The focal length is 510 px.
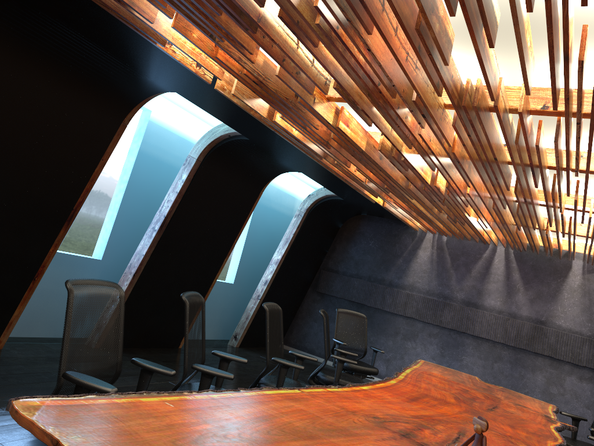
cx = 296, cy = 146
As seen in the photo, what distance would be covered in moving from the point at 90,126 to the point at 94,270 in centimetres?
261

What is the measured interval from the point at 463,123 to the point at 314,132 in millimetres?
1637

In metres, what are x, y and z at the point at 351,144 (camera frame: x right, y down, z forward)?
(0.55, -0.02, 5.13)

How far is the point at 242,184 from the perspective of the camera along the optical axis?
7693 mm

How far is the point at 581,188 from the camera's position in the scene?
6.79m

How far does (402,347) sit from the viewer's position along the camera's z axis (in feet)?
31.3

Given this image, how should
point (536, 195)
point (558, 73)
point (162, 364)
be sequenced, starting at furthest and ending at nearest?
1. point (162, 364)
2. point (536, 195)
3. point (558, 73)

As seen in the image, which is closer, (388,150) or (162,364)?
(388,150)

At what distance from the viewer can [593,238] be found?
6.55 meters

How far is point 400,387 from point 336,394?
4.14 feet

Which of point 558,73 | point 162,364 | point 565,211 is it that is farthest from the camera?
point 162,364

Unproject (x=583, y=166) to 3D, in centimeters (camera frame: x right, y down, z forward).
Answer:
(262, 19, 464)

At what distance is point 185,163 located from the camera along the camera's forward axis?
6.83m

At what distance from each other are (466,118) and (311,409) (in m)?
2.26

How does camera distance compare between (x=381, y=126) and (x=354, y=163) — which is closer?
(x=381, y=126)

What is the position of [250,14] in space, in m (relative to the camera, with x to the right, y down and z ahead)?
(-0.27, -0.77, 2.99)

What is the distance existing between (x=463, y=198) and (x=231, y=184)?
10.6ft

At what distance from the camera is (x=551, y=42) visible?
2.44m

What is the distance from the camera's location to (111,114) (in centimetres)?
546

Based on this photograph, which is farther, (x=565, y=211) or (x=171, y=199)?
(x=171, y=199)

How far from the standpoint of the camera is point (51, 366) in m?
5.32

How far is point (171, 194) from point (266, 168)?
1.59 m

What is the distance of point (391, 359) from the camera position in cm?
956
